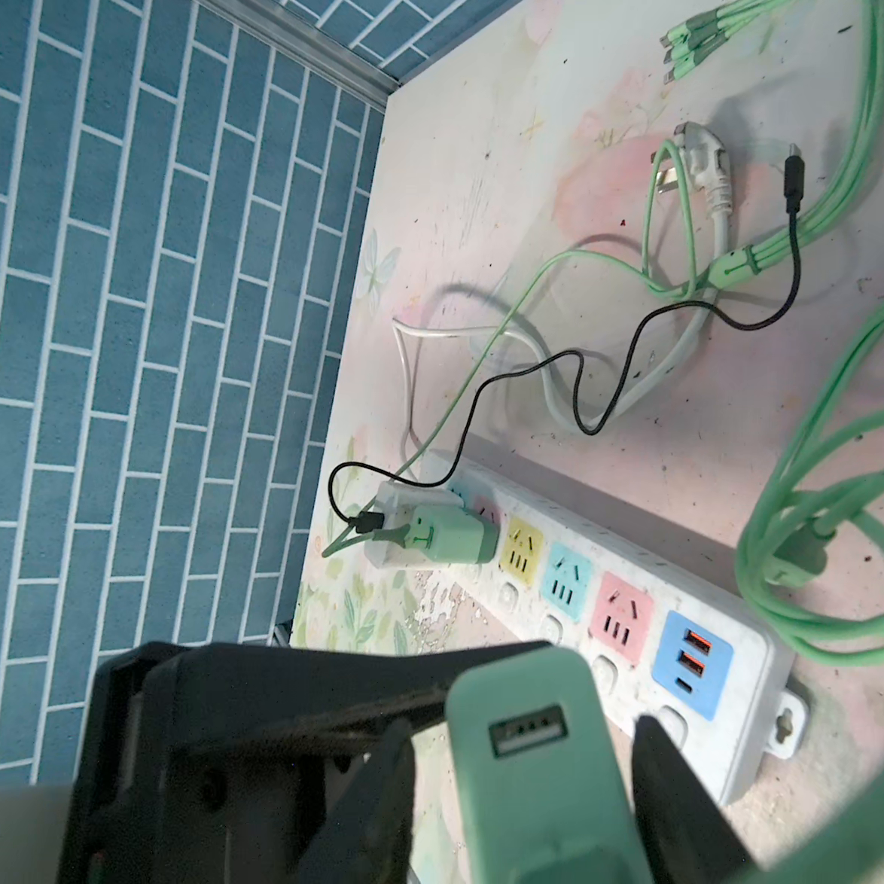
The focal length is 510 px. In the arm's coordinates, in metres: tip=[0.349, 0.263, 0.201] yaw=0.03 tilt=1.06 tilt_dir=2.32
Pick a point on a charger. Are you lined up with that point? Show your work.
Charger: pixel (531, 762)
Going straight down, the gripper lands at: (840, 660)
Error right in the image ≈ 0.017 m, after correcting for the viewing angle (in raw pixels, the point is left of the landing spot)
Error up in the image ≈ 0.002 m
Image right, in the arm's axes = (cos(yaw), sin(yaw)) = (cos(0.03), sin(0.03)) = (1.000, 0.030)
Image up, in the arm's axes = (-sin(yaw), cos(yaw)) = (-0.030, 1.000)
Move = error right × image right + error up × image up = 0.017 × (1.000, 0.030) + 0.002 × (-0.030, 1.000) = (0.017, 0.003) m
Goal = tip + move = (0.349, 0.263) + (0.017, 0.003) = (0.366, 0.266) m
Length of the move = √(0.017² + 0.003²) = 0.017 m
Lined up (within 0.02 m)? 0.017 < 0.02, so yes
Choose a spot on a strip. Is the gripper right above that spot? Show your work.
Strip: pixel (749, 732)
Going straight down, the gripper lands at: (840, 660)
Error right in the image ≈ -0.033 m
Error up in the image ≈ -0.028 m
Image right, in the arm's axes = (cos(yaw), sin(yaw)) = (cos(0.03), sin(0.03)) = (1.000, 0.030)
Image up, in the arm's axes = (-sin(yaw), cos(yaw)) = (-0.030, 1.000)
Move = error right × image right + error up × image up = -0.033 × (1.000, 0.030) + (-0.028) × (-0.030, 1.000) = (-0.032, -0.029) m
Goal = tip + move = (0.349, 0.263) + (-0.032, -0.029) = (0.317, 0.234) m
Length of the move = √((-0.032)² + (-0.029)²) = 0.043 m
Lined up (within 0.02 m)? 0.043 ≥ 0.02, so no
